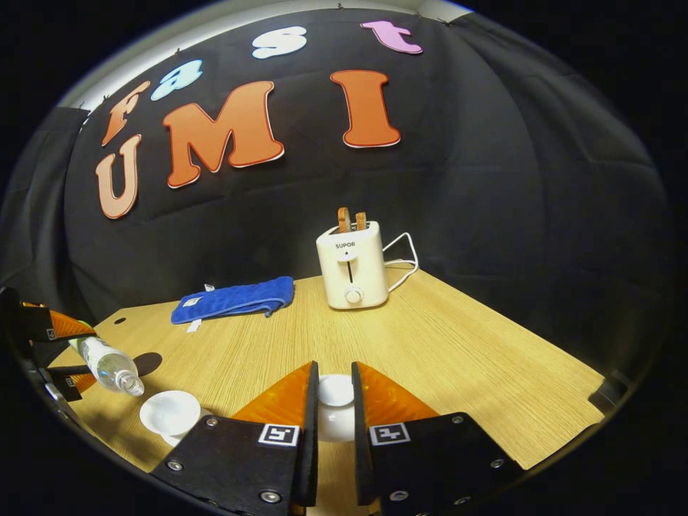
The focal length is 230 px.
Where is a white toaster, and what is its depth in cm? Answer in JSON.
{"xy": [350, 253], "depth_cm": 40.6}
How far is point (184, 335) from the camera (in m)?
0.43
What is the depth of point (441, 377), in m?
0.21
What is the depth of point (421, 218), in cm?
64.4
